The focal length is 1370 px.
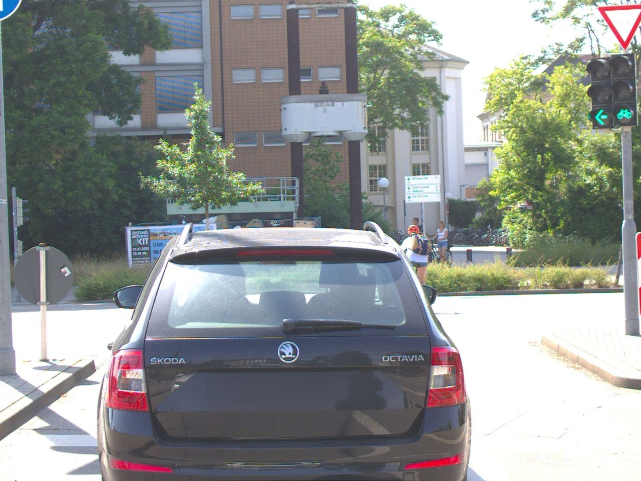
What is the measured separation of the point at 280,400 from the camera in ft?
18.2

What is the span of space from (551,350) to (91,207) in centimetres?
4472

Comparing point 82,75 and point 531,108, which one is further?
point 531,108

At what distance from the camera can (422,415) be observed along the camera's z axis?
18.4 ft

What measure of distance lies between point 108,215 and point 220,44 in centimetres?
2276

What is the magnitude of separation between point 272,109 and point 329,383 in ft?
240

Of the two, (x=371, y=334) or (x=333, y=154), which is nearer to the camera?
(x=371, y=334)

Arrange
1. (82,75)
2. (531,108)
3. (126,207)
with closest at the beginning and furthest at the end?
(82,75) → (126,207) → (531,108)

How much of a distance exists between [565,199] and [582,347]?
5909cm

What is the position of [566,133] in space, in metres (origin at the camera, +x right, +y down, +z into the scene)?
(13.29, -5.76, 74.34)

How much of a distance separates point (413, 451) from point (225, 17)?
73.9 meters

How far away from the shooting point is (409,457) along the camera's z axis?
5.57 m

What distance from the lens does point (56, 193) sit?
5126 cm

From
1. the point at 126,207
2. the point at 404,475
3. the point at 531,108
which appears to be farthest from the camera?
the point at 531,108

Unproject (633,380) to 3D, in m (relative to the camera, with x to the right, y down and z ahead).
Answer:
(2.77, 1.23, 12.17)

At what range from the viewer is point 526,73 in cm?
7737

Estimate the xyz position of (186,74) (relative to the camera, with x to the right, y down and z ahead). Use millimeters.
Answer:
(-7605, -9379, 78120)

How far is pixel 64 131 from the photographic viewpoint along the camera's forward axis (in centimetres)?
5089

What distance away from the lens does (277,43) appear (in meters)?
78.1

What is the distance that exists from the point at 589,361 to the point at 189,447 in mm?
8920

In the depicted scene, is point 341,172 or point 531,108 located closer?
point 341,172

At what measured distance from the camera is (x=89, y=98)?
52696 mm

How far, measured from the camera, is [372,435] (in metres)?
5.55
